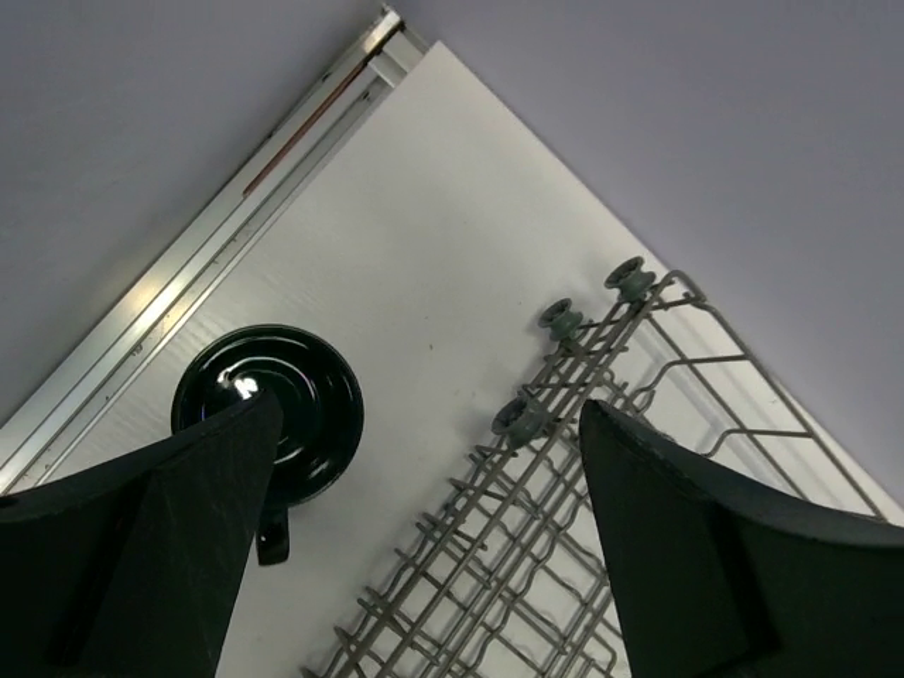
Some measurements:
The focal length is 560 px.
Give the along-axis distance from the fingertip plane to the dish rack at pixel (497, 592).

Approx. 30 mm.

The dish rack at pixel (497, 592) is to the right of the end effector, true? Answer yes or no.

Yes.

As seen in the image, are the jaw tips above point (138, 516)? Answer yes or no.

Yes.

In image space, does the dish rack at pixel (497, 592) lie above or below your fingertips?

Below.

